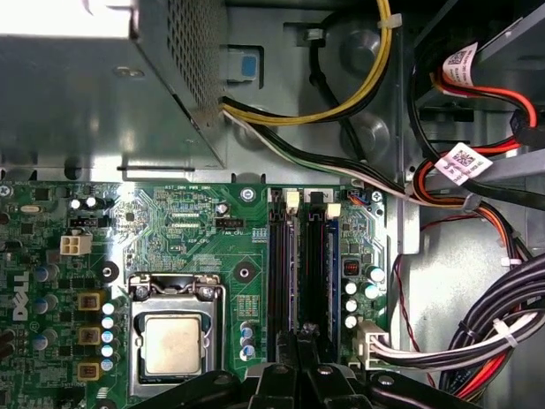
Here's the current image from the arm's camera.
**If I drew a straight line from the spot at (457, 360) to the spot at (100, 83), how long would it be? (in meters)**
About 0.164 meters apart.

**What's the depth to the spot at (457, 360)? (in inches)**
It's roughly 5.8 inches from the lens.

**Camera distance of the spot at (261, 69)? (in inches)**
8.3 inches.

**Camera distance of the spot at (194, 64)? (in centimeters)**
It's about 10.6 centimeters away.

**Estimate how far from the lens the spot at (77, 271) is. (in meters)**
0.191 meters or so.

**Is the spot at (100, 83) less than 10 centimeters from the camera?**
Yes.

